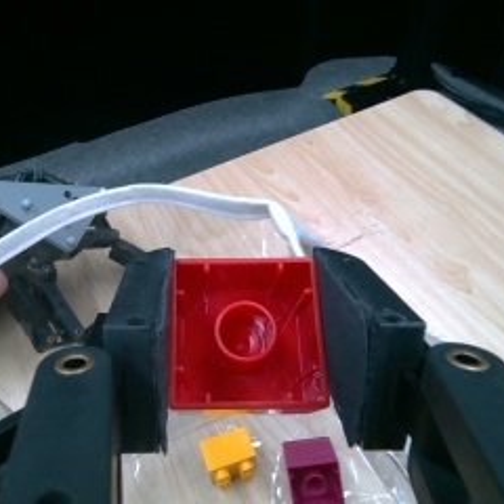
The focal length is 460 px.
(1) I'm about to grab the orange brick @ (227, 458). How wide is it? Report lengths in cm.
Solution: approximately 3.2 centimeters
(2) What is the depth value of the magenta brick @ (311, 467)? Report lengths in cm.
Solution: approximately 27.6 centimeters
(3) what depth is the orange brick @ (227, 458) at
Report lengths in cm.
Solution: approximately 28.0 centimeters
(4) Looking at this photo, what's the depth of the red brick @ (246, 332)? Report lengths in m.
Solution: approximately 0.099 meters
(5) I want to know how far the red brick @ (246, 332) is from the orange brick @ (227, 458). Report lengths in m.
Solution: approximately 0.211 meters
